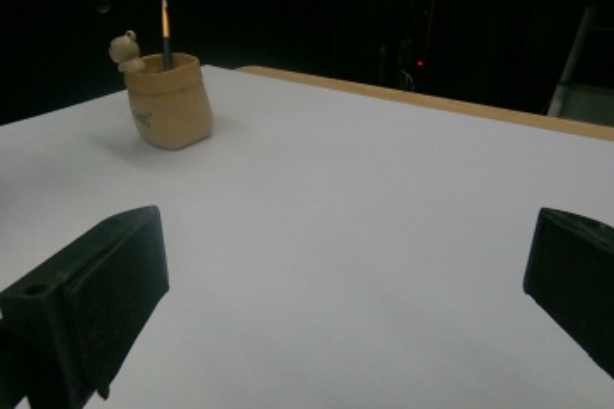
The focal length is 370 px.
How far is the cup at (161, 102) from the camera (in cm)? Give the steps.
True size ≈ 7.2 cm
Edges: (132, 110), (205, 92)
Size in pixels = sqrt((205 - 132)^2 + (110 - 92)^2) = 75 px
Distance = focal length * true size / size in pixels = 370 * 7.2 / 75 = 35.5 cm
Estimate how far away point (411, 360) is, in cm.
16.7
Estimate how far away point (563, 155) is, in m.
0.317
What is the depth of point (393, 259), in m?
0.223
